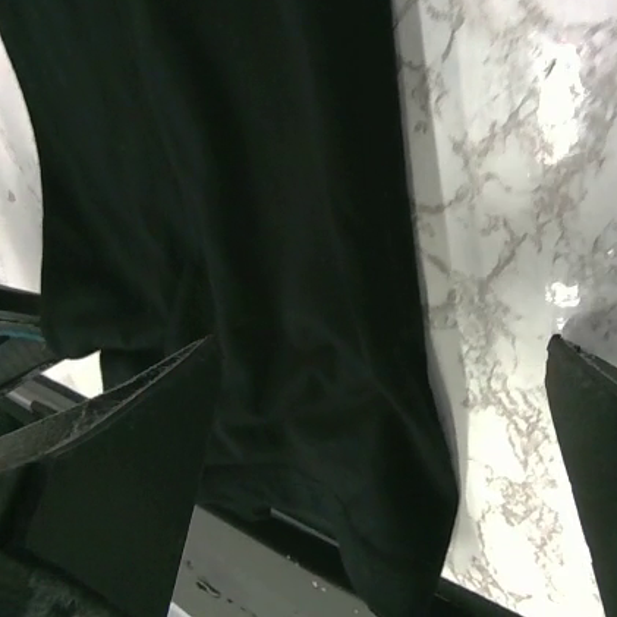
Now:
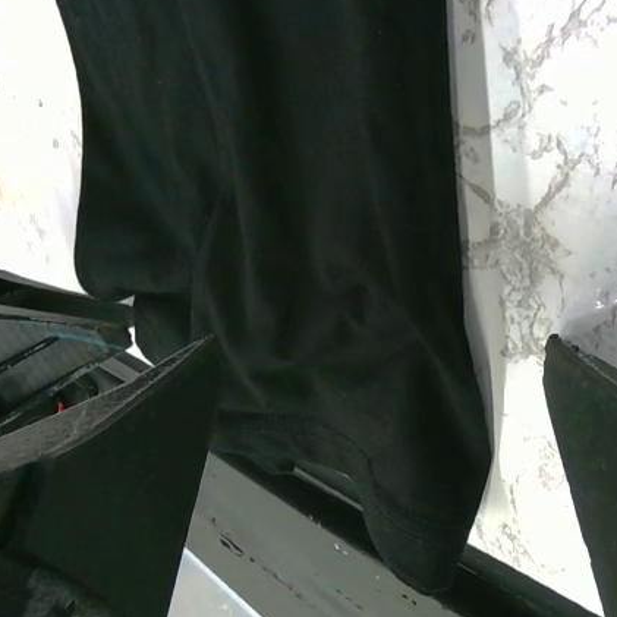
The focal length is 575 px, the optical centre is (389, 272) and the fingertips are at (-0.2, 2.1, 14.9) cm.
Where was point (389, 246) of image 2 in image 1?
[356, 312]
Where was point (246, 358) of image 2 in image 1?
[221, 414]
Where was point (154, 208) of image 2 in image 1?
[122, 267]
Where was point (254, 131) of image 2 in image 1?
[222, 202]
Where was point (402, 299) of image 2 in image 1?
[369, 359]
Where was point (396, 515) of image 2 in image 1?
[372, 558]
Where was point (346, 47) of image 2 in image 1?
[309, 131]
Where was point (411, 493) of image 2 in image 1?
[386, 535]
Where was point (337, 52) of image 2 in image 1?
[300, 134]
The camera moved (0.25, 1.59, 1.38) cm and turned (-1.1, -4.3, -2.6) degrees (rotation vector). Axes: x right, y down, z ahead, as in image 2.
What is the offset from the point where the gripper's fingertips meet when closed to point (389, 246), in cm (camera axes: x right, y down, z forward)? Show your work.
Same point in image 1: (356, 312)
Lens distortion: small
Corrected for the turn = (356, 312) rotated by (1.1, 4.3, 2.6) degrees = (398, 300)
Shift in y = 300 - 246 = 54 px
Pixels from centre = 300 - 272 = 28 px
Depth = (focal length * move down - pixels from centre * move ahead) / shift = (575 * 1.59 - 28 * 1.38) / 54 = (914.25 - 38.64) / 54 = 875.61 / 54 = 16.2 cm
Right of the camera = (x - centre x) * depth / focal length = (389 - 389) * 16.2 / 575 = 0.0 cm
Down from the camera = (y - centre y) * depth / focal length = (246 - 272) * 16.2 / 575 = -0.7 cm
From the fingertips = (right, down, depth) - fingertips = (0.0, -0.7, 16.2) - (-0.2, 2.1, 14.9) = (0.2, -2.8, 1.3) cm
Would the fingertips close on that exact spot? no
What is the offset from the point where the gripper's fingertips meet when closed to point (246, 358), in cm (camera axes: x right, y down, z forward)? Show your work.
Same point in image 1: (221, 414)
Lens distortion: small
Corrected for the turn = (221, 414) rotated by (1.1, 4.3, 2.6) degrees = (262, 393)
Shift in y = 393 - 358 = 35 px
Pixels from centre = 393 - 272 = 121 px
Depth = (focal length * move down - pixels from centre * move ahead) / shift = (575 * 1.59 - 121 * 1.38) / 35 = (914.25 - 166.98) / 35 = 747.27 / 35 = 21.4 cm
Right of the camera = (x - centre x) * depth / focal length = (246 - 389) * 21.4 / 575 = -5.3 cm
Down from the camera = (y - centre y) * depth / focal length = (358 - 272) * 21.4 / 575 = 3.2 cm
From the fingertips = (right, down, depth) - fingertips = (-5.3, 3.2, 21.4) - (-0.2, 2.1, 14.9) = (-5.1, 1.1, 6.5) cm
Would the fingertips close on that exact spot? no
